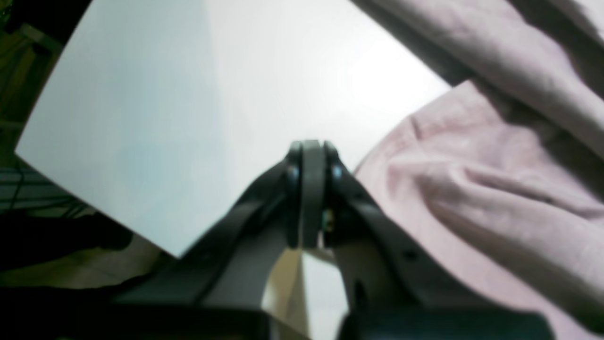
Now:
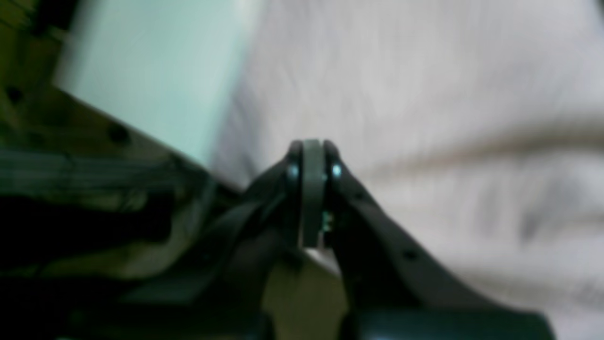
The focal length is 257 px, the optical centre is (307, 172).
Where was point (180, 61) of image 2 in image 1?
[136, 109]
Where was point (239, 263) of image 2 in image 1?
on the gripper
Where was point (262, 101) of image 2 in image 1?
[229, 169]
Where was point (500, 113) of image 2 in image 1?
[480, 212]
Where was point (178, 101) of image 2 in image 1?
[131, 156]
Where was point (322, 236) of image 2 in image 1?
on the gripper
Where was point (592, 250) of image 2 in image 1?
out of view
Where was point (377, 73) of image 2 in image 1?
[358, 154]
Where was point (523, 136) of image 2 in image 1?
[500, 239]
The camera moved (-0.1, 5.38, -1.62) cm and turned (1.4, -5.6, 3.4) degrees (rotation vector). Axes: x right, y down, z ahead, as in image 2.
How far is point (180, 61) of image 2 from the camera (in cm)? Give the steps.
Match in image 1: (136, 109)
Lens distortion: small
Without the rotation = (136, 109) rotated by (-1.4, 5.6, -3.4) degrees = (168, 128)
Disparity in y = 128 - 61 = 67 px
Pixels from centre = 128 - 172 = -44 px
Depth = (focal length * move down - pixels from centre * move ahead) / disparity = (257 * 5.38 - (-44) * (-1.62)) / 67 = (1382.66 - 71.28) / 67 = 1311.38 / 67 = 19.6 cm
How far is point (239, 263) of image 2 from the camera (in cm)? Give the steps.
Match in image 1: it moves with the camera, so can't triangulate
Depth: about 6.5 cm
